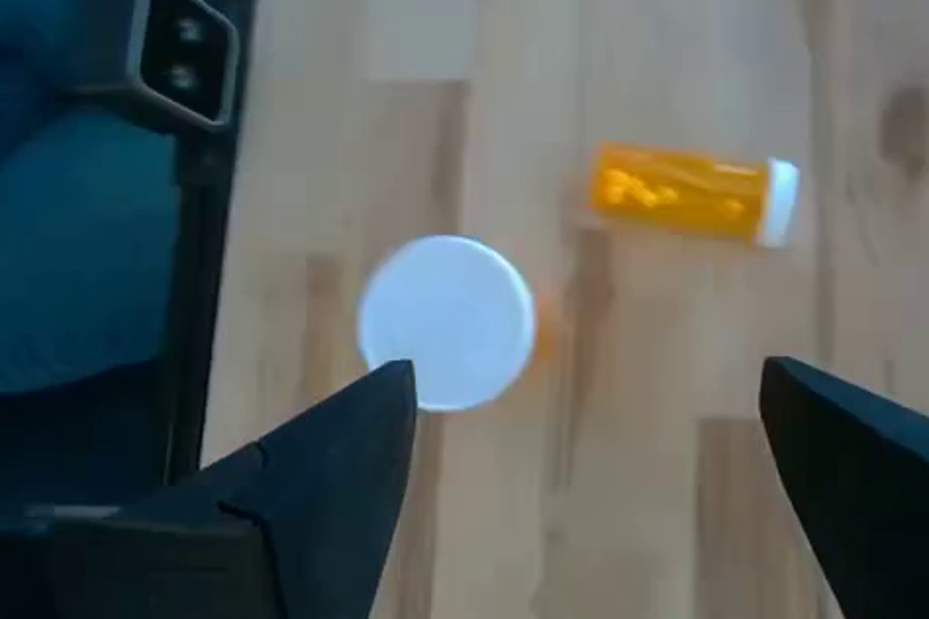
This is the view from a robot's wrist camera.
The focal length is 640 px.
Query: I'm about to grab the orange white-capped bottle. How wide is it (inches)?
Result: 1.0in
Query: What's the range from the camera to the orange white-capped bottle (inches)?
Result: 8.4in
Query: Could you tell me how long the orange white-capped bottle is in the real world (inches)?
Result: 2.6in
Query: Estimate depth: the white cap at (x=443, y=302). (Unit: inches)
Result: 6.3in
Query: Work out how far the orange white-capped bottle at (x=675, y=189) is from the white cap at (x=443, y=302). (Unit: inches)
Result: 3.7in
